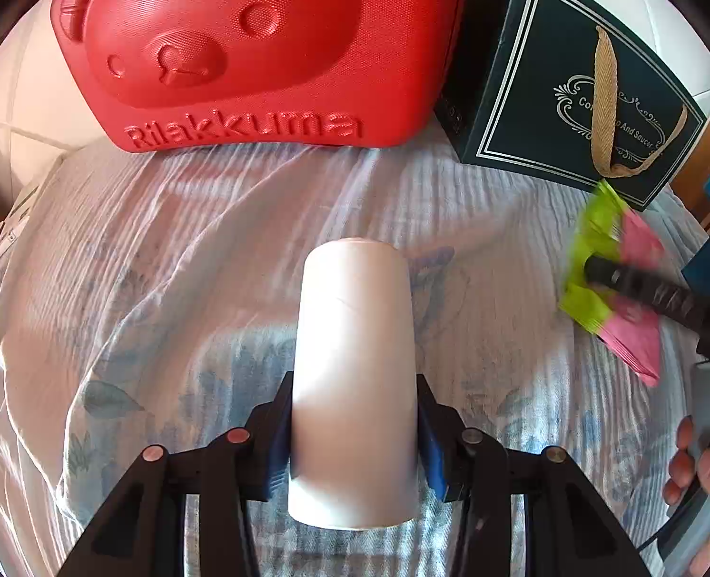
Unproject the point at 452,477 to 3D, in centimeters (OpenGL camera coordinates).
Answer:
(2.5, -4.7, -5.9)

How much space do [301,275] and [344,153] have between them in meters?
0.098

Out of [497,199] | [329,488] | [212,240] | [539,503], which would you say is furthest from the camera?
[497,199]

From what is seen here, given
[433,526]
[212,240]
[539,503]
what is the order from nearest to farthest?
1. [539,503]
2. [433,526]
3. [212,240]

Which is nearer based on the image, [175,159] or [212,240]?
[212,240]

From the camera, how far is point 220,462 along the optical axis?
57 mm

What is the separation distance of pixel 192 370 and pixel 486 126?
0.223 m

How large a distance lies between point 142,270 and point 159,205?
0.052 meters

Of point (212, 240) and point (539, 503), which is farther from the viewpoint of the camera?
point (212, 240)

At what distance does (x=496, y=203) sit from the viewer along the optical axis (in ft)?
0.564

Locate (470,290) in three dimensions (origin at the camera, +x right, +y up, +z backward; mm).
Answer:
(60, -1, -145)

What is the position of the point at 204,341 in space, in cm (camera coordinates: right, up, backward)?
(-7.5, -2.6, -13.1)

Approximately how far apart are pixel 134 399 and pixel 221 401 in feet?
0.180

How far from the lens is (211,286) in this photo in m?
0.143

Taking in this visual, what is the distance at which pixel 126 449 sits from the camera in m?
0.102

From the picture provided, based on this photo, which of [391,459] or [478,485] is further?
[391,459]

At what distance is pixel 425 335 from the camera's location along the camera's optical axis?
13.5cm

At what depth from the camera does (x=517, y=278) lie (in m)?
0.149

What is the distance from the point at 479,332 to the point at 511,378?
0.096 feet

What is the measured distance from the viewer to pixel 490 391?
4.84 inches

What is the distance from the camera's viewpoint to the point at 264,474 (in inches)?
2.33

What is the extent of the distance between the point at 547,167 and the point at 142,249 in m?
0.292

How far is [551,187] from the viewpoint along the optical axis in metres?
0.185
